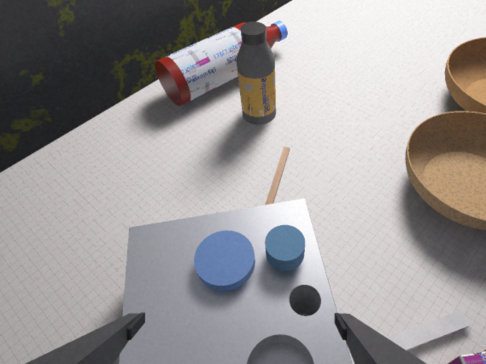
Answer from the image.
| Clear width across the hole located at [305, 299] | 2.5 cm |
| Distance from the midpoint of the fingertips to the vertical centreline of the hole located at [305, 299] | 6.4 cm |
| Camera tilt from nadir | 38° |
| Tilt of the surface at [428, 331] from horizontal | 0° |
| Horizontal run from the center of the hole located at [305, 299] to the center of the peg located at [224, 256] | 7.3 cm |
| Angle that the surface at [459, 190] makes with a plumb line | 90° |
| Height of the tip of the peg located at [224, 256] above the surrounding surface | 1.1 cm |
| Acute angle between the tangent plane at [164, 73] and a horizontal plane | 89° |
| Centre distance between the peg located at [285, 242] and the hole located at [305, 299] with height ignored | 4.3 cm |
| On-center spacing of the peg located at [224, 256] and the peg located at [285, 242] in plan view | 5.1 cm |
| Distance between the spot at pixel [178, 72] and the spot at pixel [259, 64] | 12.3 cm |
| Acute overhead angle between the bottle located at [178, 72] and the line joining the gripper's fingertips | 40° |
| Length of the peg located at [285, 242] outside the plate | 1.9 cm |
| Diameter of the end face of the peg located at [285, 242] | 3.3 cm |
